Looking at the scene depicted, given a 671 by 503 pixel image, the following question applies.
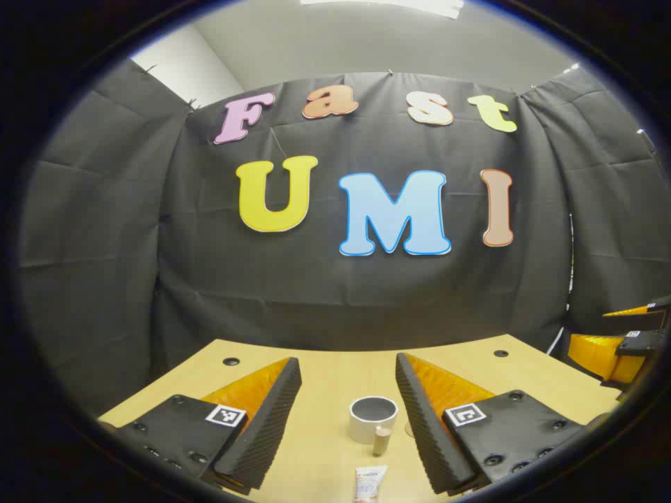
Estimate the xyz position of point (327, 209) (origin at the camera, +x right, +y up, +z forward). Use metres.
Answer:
(-0.027, 0.158, 0.723)

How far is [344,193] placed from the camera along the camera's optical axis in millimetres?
717

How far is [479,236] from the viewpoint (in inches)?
26.38

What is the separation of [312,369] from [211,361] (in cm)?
33.4

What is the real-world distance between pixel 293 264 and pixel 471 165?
764 millimetres

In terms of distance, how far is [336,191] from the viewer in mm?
719

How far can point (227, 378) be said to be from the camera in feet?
1.563

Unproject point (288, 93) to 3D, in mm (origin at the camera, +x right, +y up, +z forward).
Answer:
(-224, 793, 736)

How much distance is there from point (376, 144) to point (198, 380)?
3.357 feet

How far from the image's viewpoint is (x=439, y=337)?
0.694 metres

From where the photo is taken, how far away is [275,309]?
73.6cm

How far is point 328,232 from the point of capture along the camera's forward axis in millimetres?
722

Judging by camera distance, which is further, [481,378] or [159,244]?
[159,244]

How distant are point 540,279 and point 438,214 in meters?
0.491

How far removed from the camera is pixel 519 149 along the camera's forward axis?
1.895ft

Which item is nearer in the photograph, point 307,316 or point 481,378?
point 481,378

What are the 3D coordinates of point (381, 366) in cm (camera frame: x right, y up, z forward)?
(13.5, -39.9, 59.1)

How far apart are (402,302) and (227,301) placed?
0.626m

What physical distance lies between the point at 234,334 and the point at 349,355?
1.459 feet

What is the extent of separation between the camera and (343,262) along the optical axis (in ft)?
2.356
